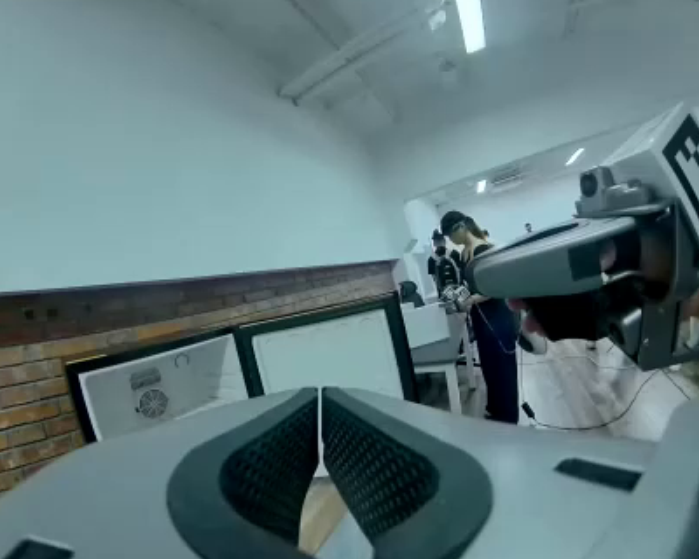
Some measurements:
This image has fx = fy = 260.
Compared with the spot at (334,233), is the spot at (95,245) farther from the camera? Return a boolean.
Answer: False
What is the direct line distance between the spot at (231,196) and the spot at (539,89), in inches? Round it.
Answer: 122 inches
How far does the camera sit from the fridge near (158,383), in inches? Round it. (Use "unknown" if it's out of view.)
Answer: 24 inches
